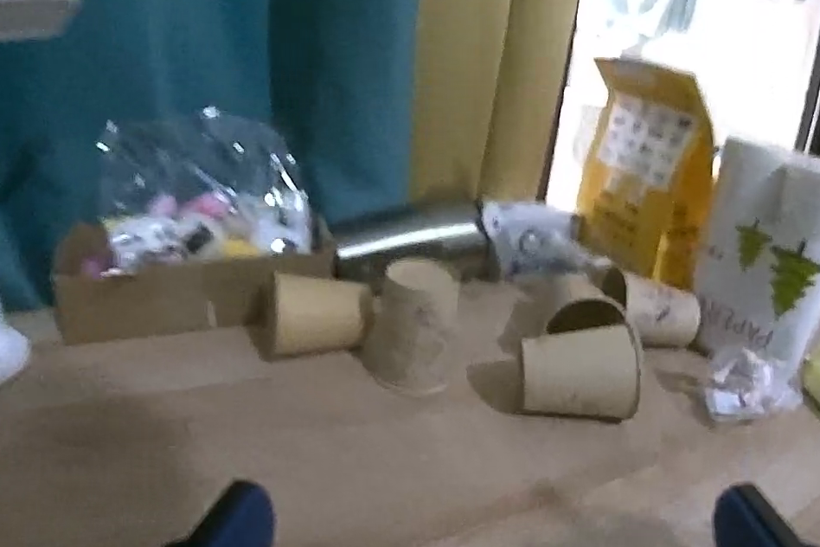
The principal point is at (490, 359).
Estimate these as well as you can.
[request] What is the camera-relative position of the cup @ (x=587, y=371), in cm, with the axes x right, y down, z forward?
[reply] (6.9, 2.1, 37.3)
